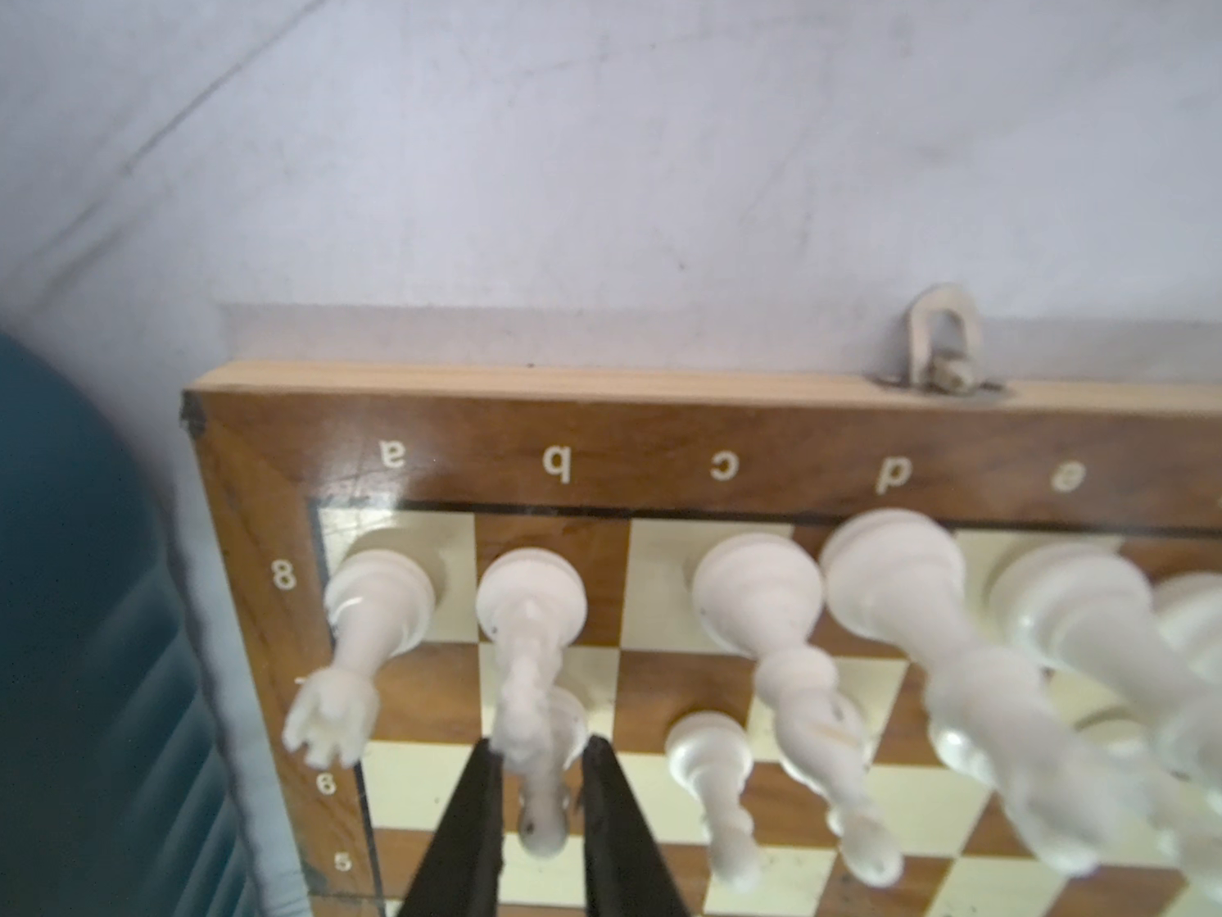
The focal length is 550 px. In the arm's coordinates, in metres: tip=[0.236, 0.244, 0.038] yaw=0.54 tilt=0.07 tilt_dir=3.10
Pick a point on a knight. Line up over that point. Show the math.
Knight: pixel (530, 638)
Where the gripper would land: (532, 769)
Offset right in the image ≈ -0.001 m
Offset up in the image ≈ 0.032 m
Image right, in the arm's axes = (cos(yaw), sin(yaw)) = (cos(0.54), sin(0.54)) = (0.858, 0.514)
Image up, in the arm's axes = (-sin(yaw), cos(yaw)) = (-0.514, 0.858)
Move = offset right · image right + offset up · image up = -0.001 · (0.858, 0.514) + 0.032 · (-0.514, 0.858) = (-0.017, 0.027) m
Target = tip + move = (0.236, 0.244) + (-0.017, 0.027) = (0.219, 0.271) m
Length of the move = √((-0.017)² + 0.027²) = 0.032 m
Already lined up (within 0.02 m)? 0.032 ≥ 0.02, so no
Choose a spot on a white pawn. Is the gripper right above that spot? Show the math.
White pawn: pixel (542, 810)
Where the gripper would land: (532, 769)
Offset right in the image ≈ 0.002 m
Offset up in the image ≈ 0.003 m
Image right, in the arm's axes = (cos(yaw), sin(yaw)) = (cos(0.54), sin(0.54)) = (0.858, 0.514)
Image up, in the arm's axes = (-sin(yaw), cos(yaw)) = (-0.514, 0.858)
Move = offset right · image right + offset up · image up = 0.002 · (0.858, 0.514) + 0.003 · (-0.514, 0.858) = (0.000, 0.004) m
Target = tip + move = (0.236, 0.244) + (0.000, 0.004) = (0.236, 0.248) m
Length of the move = √(0.000² + 0.004²) = 0.004 m
Lined up (within 0.02 m)? 0.004 < 0.02, so yes
